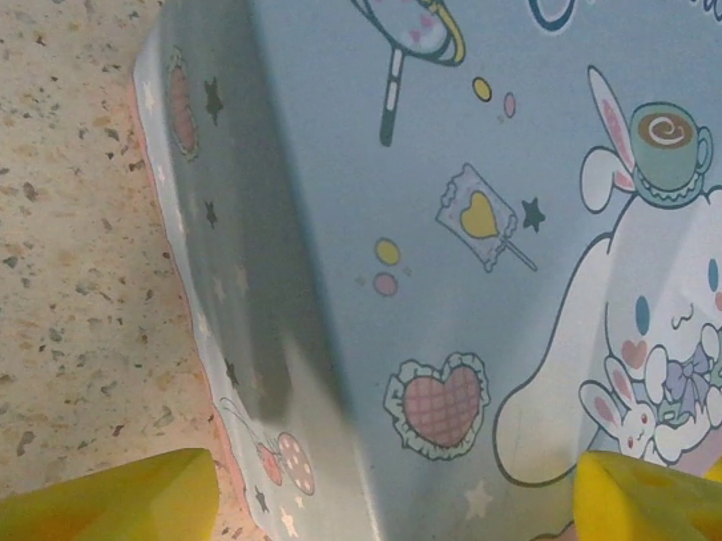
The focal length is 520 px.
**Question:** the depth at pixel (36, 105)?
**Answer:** approximately 11.2 cm

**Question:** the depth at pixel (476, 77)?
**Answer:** approximately 8.0 cm

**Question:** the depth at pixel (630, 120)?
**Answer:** approximately 10.2 cm

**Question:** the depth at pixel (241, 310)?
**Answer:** approximately 9.4 cm

